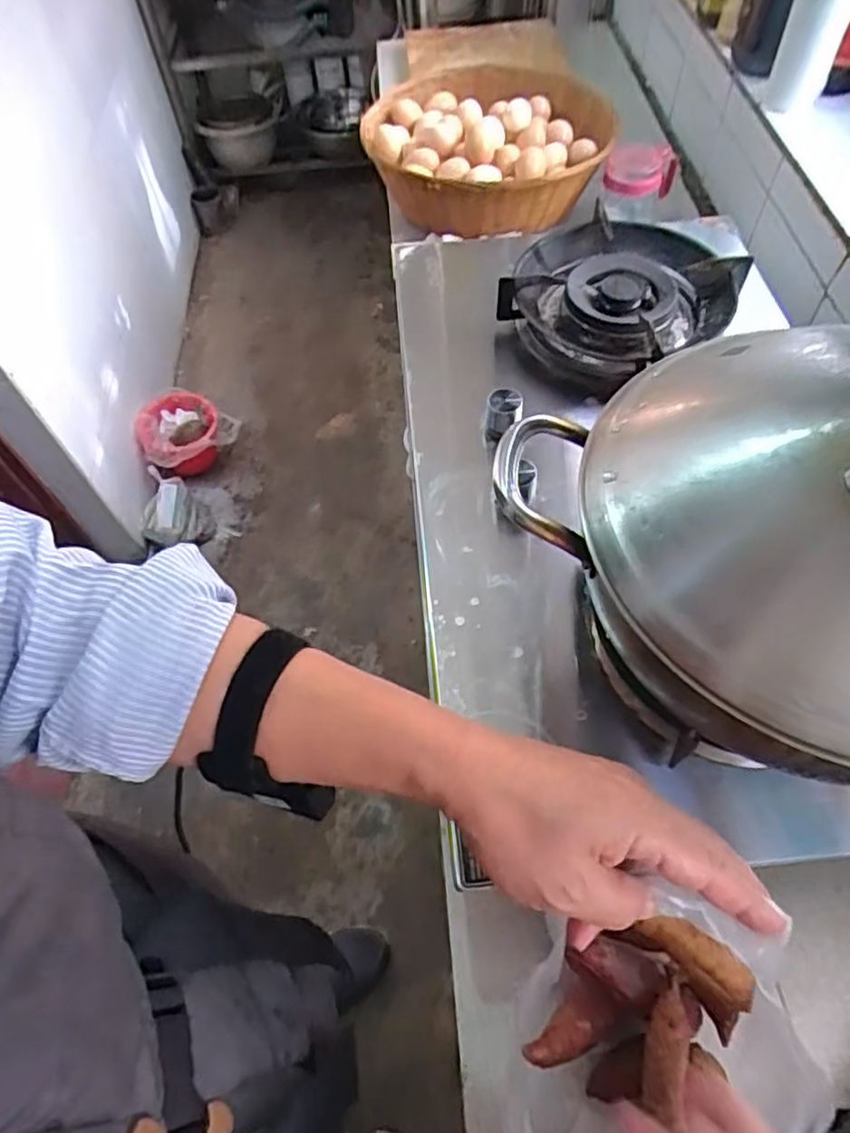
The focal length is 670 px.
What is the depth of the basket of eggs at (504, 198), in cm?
99.2
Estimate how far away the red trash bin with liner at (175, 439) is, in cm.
172.5
